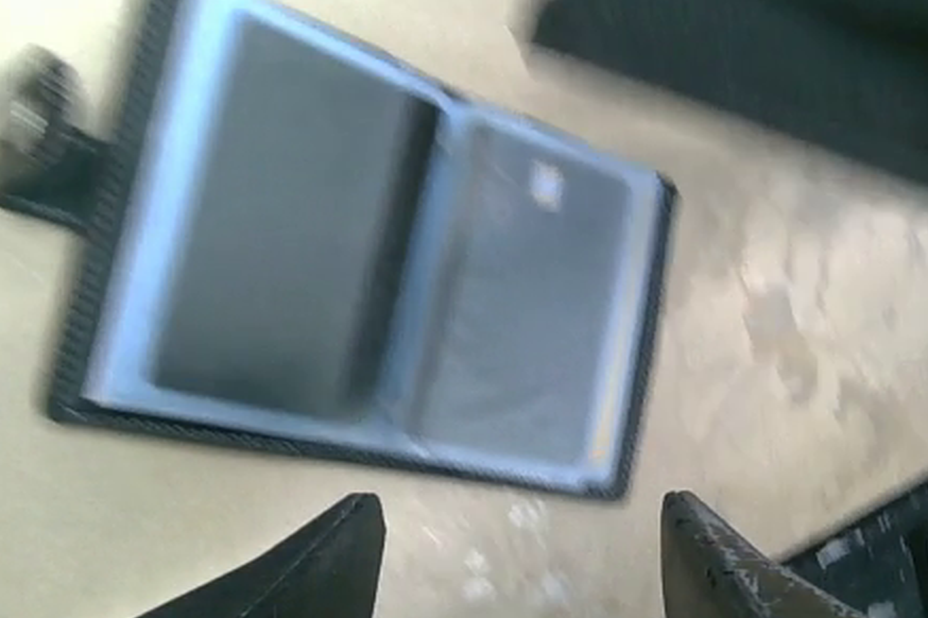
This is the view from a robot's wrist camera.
Ignoring perspective, the bigger of the dark card near 281,207 and the card holder near 366,247 is the card holder.
In the camera's frame, moving the card holder near 366,247 to where the dark card near 281,207 is takes 17 mm to the left, 8 mm up and 11 mm back.
